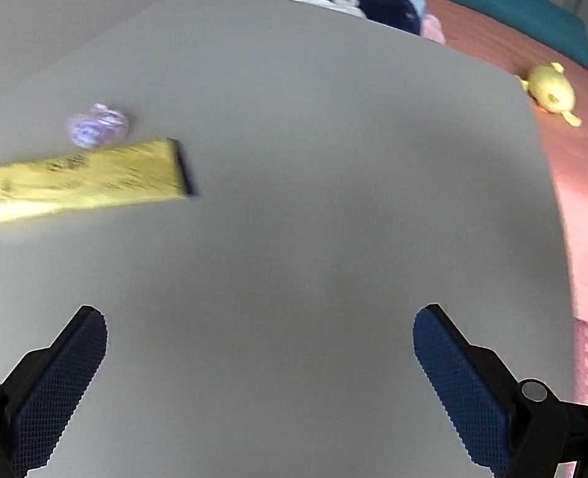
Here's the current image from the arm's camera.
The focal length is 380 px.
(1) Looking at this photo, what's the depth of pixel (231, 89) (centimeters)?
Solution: 29.8
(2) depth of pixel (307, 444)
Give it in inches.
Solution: 6.0
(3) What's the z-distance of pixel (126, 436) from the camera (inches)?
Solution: 5.5
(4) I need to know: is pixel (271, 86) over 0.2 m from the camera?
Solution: Yes.
